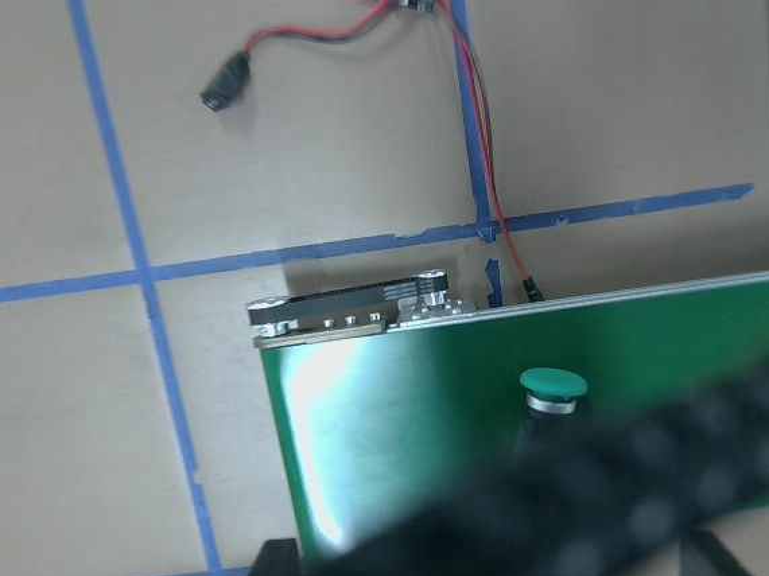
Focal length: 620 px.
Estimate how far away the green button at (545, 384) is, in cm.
37.2
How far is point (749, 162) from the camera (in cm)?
42.3
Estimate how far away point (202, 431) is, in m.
0.46
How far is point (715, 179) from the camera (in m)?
0.42
